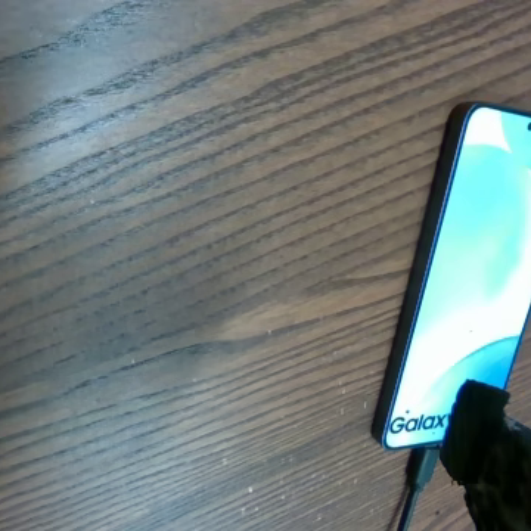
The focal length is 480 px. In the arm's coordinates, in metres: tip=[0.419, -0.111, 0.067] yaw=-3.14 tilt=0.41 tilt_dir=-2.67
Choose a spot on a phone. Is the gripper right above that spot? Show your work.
Phone: pixel (511, 149)
Where the gripper would land: (112, 310)
Offset right in the image ≈ 0.166 m
Offset up in the image ≈ 0.054 m
Image right, in the arm's axes = (cos(yaw), sin(yaw)) = (cos(-3.14), sin(-3.14)) = (-1.000, -0.002)
Image up, in the arm's axes = (-sin(yaw), cos(yaw)) = (0.002, -1.000)
Move = offset right · image right + offset up · image up = 0.166 · (-1.000, -0.002) + 0.054 · (0.002, -1.000) = (-0.166, -0.054) m
New position = tip + move = (0.419, -0.111) + (-0.166, -0.054) = (0.253, -0.165) m
Distance to move = √((-0.166)² + (-0.054)²) = 0.175 m
Lined up (within 0.02 m)? 0.175 ≥ 0.02, so no
